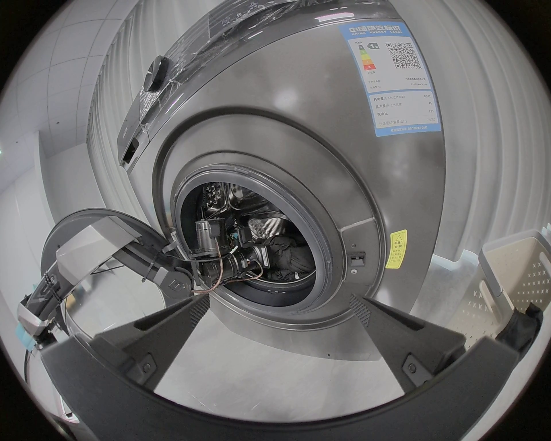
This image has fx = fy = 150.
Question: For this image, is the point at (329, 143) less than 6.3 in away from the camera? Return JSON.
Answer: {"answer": true}

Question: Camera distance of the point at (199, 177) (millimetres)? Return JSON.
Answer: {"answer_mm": 196}

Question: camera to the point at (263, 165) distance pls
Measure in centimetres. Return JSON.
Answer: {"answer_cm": 16.4}

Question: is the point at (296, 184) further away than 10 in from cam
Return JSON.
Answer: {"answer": false}

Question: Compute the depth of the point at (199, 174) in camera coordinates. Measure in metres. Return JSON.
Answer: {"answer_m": 0.195}

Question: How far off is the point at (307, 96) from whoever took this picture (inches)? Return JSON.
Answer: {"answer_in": 4.1}

